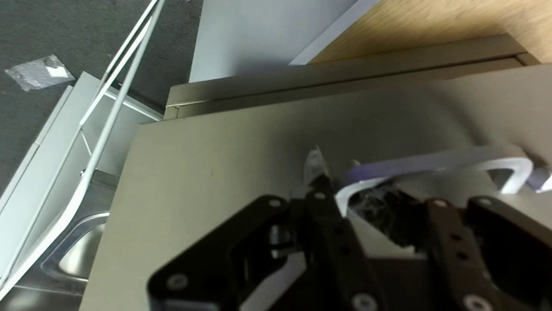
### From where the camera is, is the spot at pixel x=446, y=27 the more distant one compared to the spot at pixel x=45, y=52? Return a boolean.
false

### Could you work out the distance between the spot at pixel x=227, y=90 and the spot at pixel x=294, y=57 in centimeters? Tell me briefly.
About 9.0 cm.

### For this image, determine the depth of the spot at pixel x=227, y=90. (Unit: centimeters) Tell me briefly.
32.8 cm from the camera.

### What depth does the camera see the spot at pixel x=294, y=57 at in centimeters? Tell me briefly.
Estimated at 36.2 cm.

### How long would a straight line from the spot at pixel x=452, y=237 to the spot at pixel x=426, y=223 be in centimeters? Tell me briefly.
Looks like 1.1 cm.

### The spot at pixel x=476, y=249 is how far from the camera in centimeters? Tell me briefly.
Approximately 8.7 cm.

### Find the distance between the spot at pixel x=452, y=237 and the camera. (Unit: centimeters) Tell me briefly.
9.5 cm.

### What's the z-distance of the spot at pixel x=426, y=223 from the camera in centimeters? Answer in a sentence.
That's 10.5 cm.

